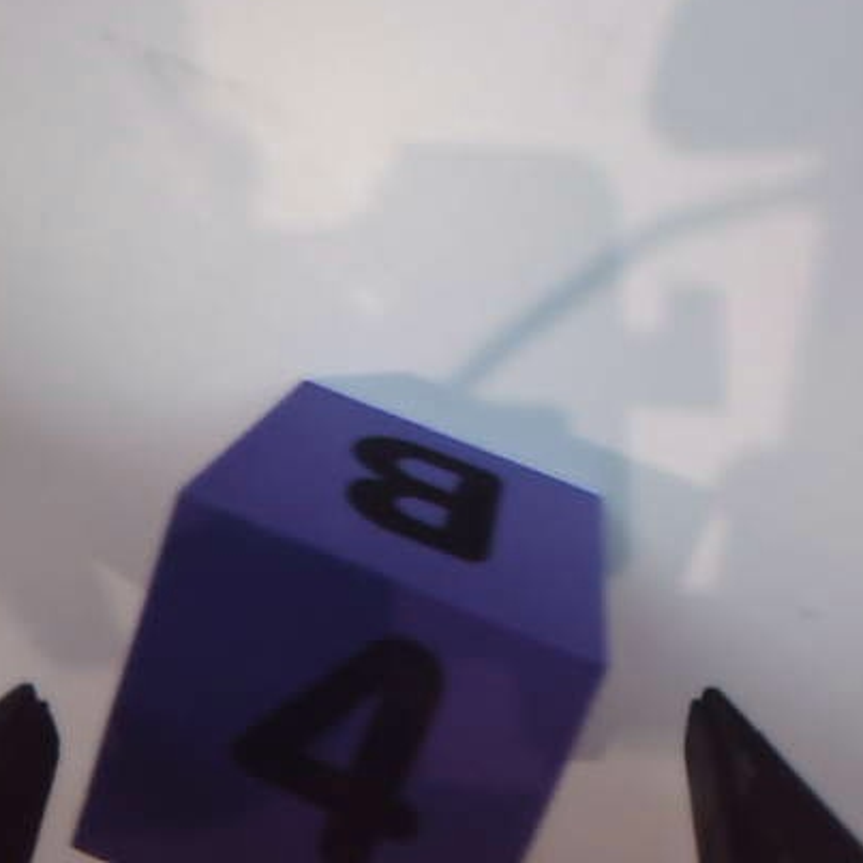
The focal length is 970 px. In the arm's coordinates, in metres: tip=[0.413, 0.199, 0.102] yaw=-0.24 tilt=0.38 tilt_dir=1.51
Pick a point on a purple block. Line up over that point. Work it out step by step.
Purple block: pixel (362, 671)
Spot straight below the gripper: (389, 675)
Gap right in the image ≈ -0.003 m
Gap up in the image ≈ 0.000 m
Image right, in the arm's axes = (cos(yaw), sin(yaw)) = (cos(-0.24), sin(-0.24)) = (0.971, -0.238)
Image up, in the arm's axes = (-sin(yaw), cos(yaw)) = (0.238, 0.971)
Move = gap right × image right + gap up × image up = -0.003 × (0.971, -0.238) + 0.000 × (0.238, 0.971) = (-0.003, 0.001) m
Target = tip + move = (0.413, 0.199) + (-0.003, 0.001) = (0.410, 0.200) m
Length of the move = √((-0.003)² + 0.001²) = 0.003 m
Already lined up (within 0.02 m)? 0.003 < 0.02, so yes
